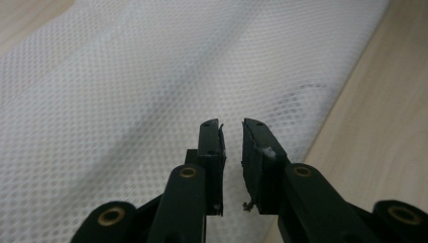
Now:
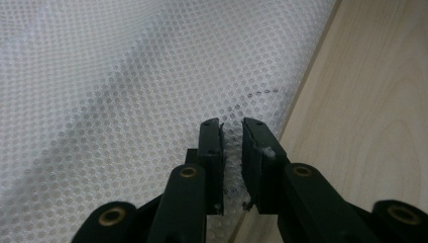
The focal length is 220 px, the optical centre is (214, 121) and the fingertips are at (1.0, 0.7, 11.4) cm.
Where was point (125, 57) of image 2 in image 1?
[195, 56]
